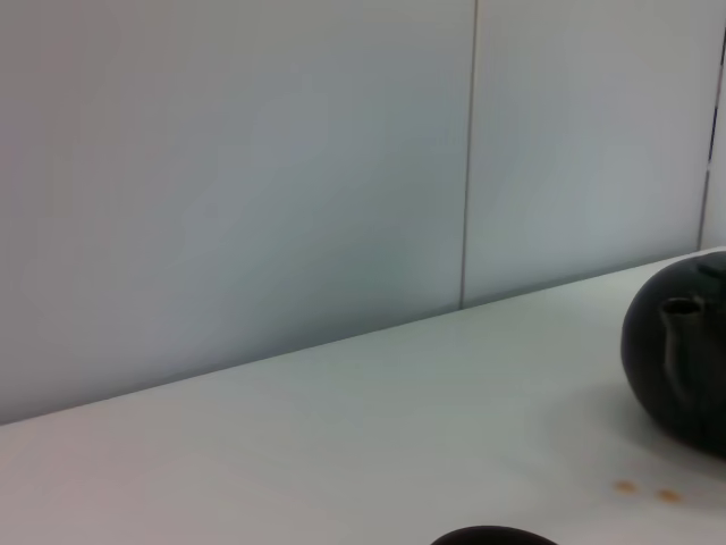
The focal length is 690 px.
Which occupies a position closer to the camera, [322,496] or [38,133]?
[322,496]

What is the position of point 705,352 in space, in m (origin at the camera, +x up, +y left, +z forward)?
(-0.031, -0.142, 0.284)

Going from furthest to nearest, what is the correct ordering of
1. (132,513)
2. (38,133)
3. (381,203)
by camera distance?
1. (381,203)
2. (38,133)
3. (132,513)

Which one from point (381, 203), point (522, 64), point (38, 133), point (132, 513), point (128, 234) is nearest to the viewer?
point (132, 513)

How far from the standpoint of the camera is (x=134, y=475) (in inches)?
12.71

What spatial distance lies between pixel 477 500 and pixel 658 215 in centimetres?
56.1

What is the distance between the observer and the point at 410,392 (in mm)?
411

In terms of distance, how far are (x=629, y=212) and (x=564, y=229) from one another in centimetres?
10.6

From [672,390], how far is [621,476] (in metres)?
0.046

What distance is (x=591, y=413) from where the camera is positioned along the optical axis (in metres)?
0.381

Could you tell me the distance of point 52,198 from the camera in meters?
0.380

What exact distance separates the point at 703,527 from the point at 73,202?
0.346 meters

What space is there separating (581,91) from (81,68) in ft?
1.448

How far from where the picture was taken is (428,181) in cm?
54.1

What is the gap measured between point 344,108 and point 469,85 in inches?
4.83

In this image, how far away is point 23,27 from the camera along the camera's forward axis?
13.94 inches

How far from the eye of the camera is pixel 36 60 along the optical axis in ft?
1.184

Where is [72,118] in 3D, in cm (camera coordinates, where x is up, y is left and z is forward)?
(8.5, 15.3, 37.7)

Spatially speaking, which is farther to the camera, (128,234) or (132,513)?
(128,234)

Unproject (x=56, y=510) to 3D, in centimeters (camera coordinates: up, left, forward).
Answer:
(-10.0, 12.7, 29.5)

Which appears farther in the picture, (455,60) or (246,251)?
(455,60)

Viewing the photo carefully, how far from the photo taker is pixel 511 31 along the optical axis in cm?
56.3

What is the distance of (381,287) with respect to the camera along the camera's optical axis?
535 mm
